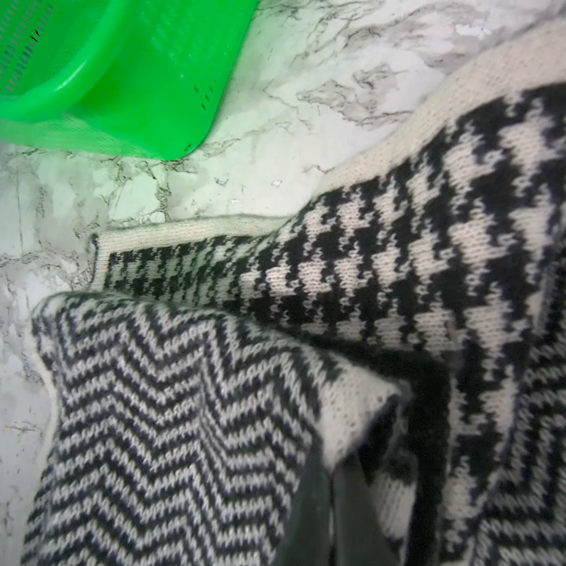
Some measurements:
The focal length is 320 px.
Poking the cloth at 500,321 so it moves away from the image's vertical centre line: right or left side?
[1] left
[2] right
1
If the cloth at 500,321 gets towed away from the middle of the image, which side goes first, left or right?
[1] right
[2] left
1
